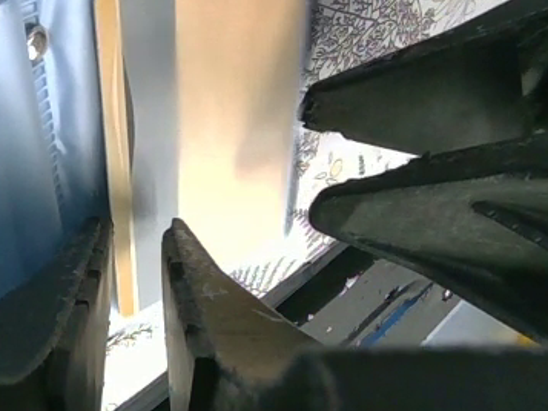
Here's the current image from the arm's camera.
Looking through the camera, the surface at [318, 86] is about 18 cm away.
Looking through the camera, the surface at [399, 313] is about 38 cm away.
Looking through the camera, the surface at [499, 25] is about 17 cm away.
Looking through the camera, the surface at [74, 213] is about 13 cm away.
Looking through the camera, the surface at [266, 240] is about 20 cm away.
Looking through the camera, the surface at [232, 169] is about 17 cm away.
